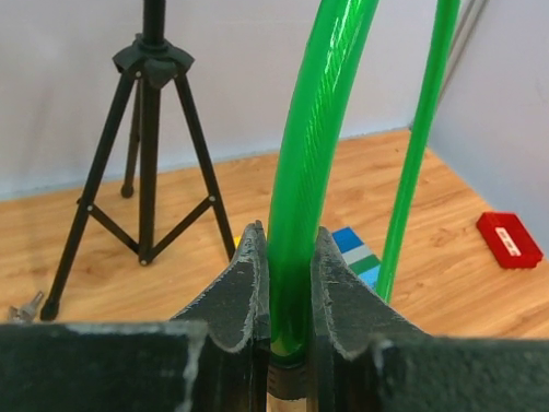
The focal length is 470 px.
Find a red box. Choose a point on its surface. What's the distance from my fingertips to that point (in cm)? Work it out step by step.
Where the fingertips would meet: at (292, 236), depth ≈ 14.9 cm
Red box: at (518, 255), depth ≈ 75.2 cm
Forward = object depth − fingertip depth = 75.2 − 14.9 = 60.3 cm
Right of the fingertips ≈ 35.5 cm
Down from the fingertips ≈ 10.2 cm
Straight-line distance = √(forward² + right² + down²) = √(60.3² + 35.5² + 10.2²) = 70.7 cm
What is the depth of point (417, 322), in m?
0.636
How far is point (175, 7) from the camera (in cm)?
61.3
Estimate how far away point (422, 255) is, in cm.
73.7
